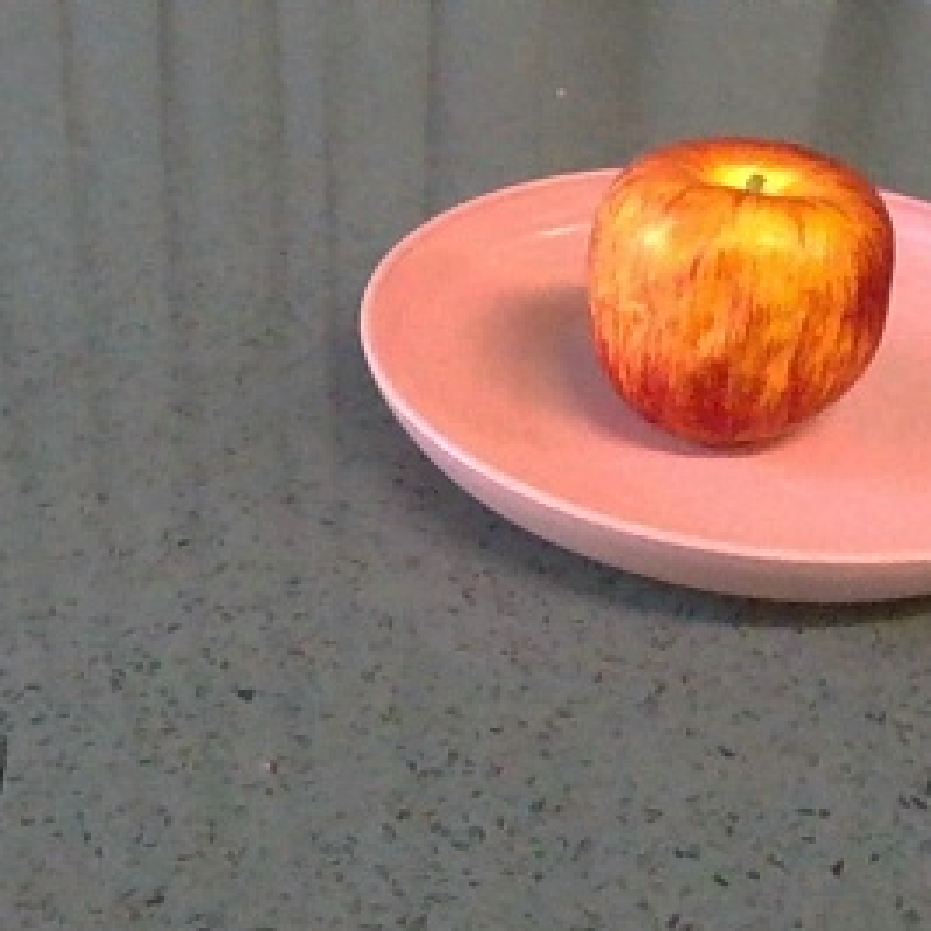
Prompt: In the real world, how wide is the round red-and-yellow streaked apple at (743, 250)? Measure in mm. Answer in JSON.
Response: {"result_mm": 66}

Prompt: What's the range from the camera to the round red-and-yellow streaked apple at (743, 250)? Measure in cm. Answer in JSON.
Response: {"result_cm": 29.4}

